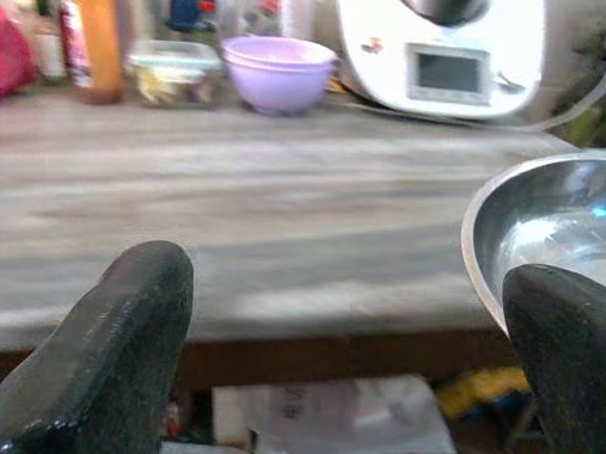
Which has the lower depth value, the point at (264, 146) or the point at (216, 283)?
The point at (216, 283).
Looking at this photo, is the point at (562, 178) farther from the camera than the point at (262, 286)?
No.
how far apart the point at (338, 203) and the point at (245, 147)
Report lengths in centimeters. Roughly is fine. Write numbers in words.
Fifteen centimetres.
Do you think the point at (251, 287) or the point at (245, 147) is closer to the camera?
The point at (251, 287).
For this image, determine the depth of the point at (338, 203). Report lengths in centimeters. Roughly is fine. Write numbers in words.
Forty centimetres.
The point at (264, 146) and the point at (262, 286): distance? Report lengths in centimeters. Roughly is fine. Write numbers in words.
Twenty-five centimetres.
